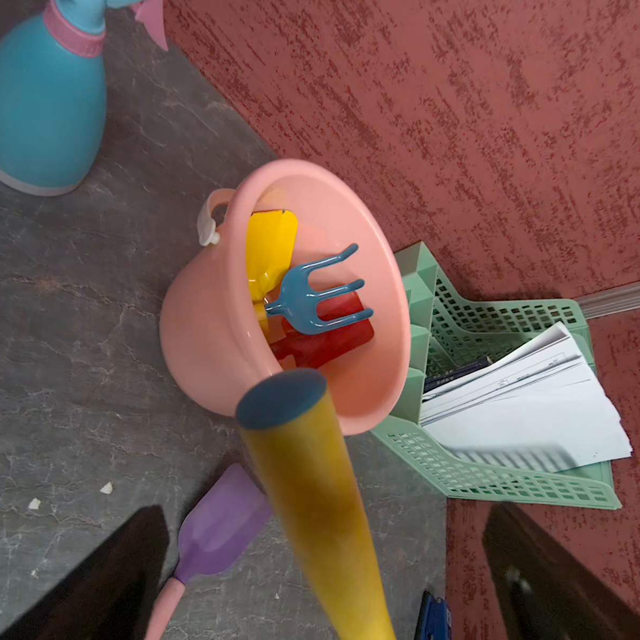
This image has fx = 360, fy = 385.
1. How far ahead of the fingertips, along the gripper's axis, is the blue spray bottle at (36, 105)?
Approx. 218 millimeters.
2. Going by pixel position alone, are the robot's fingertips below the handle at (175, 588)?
No.
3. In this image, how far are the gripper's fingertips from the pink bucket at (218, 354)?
roughly 197 millimeters
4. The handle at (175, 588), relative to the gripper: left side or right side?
It's left for the handle at (175, 588).
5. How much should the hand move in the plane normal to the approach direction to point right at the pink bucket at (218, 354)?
You'd move 82 millimeters left and 59 millimeters down.
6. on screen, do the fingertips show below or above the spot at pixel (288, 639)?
In the photo, the fingertips are above the spot at pixel (288, 639).
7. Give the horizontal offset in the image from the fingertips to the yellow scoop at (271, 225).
Should be 52 millimeters left.
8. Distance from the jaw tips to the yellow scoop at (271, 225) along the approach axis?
286 millimeters or so.
